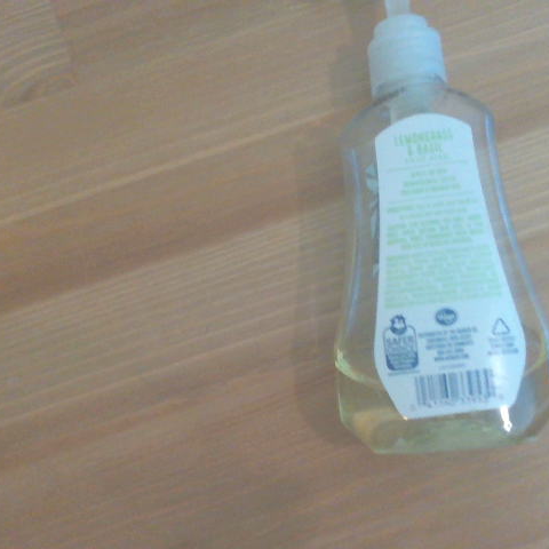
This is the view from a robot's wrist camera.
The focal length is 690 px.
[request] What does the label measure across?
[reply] approx. 40 mm
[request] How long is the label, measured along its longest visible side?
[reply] approx. 101 mm
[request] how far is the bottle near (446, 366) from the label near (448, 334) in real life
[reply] approx. 10 mm
